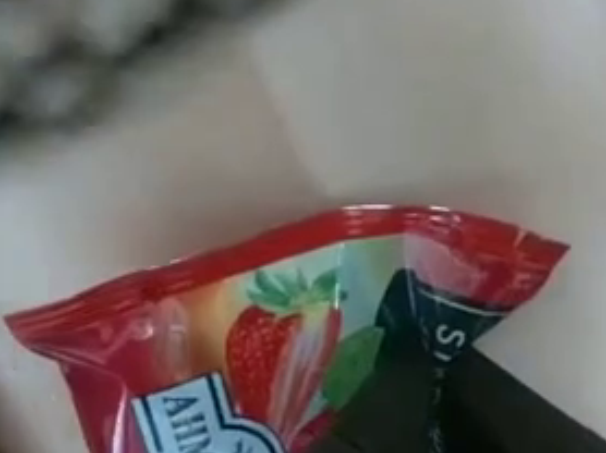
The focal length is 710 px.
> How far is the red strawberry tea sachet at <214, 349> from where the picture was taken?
It's 4 inches away.
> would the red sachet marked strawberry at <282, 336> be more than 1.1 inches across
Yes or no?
No.
